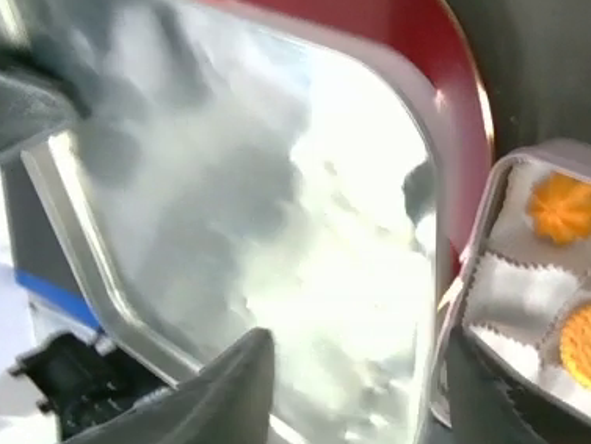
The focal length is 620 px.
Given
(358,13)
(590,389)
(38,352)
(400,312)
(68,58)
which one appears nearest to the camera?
(400,312)

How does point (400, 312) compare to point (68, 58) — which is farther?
point (68, 58)

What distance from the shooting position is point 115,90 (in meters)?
0.207

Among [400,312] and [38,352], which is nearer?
[400,312]

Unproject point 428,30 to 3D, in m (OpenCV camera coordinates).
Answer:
(0.082, -0.118, 0.376)

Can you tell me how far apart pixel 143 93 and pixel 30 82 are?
0.054 metres

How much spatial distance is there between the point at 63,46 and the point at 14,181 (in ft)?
1.984

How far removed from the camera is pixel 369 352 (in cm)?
16.4

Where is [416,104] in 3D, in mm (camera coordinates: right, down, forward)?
(23, -22, 114)

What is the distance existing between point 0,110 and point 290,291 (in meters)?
0.127

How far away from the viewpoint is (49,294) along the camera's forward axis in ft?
2.635

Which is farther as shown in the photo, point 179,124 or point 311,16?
point 311,16

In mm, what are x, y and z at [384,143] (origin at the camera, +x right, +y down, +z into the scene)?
(18, -16, 123)

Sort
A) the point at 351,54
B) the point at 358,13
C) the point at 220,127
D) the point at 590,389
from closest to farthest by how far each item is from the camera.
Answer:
the point at 351,54 < the point at 220,127 < the point at 590,389 < the point at 358,13

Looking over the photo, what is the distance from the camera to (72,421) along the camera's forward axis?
552 millimetres

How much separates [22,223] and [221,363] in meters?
0.733

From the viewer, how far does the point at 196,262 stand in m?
0.225

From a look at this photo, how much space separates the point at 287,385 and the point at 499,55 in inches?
9.66

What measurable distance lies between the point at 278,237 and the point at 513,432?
10.6 centimetres

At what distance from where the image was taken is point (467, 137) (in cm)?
37.7

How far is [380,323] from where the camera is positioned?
0.155 m

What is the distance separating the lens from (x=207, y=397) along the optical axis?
9.8cm

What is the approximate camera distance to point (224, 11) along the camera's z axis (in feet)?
0.470
